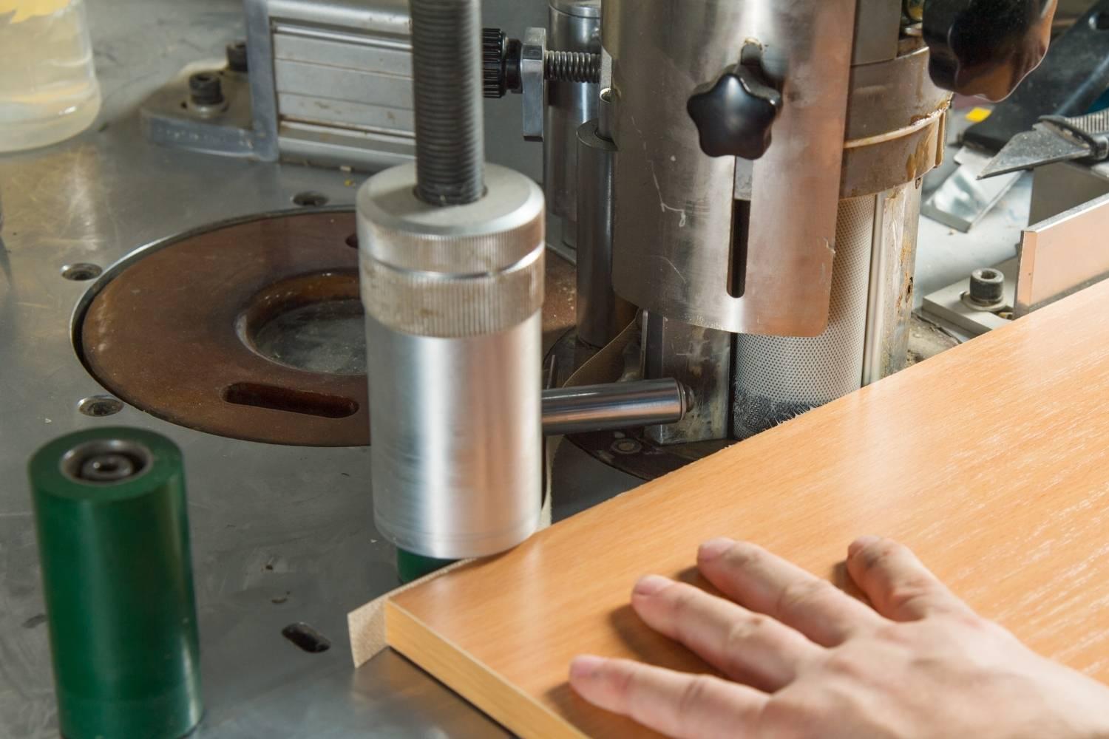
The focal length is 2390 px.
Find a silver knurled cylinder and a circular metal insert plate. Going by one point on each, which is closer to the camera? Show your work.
Silver knurled cylinder: pixel (454, 362), depth ~ 81.4 cm
Circular metal insert plate: pixel (216, 322), depth ~ 105.2 cm
Comparison: 81.4 < 105.2
Closer to the camera: silver knurled cylinder
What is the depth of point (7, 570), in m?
0.893
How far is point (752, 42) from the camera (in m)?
0.888
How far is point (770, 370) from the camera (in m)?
0.985
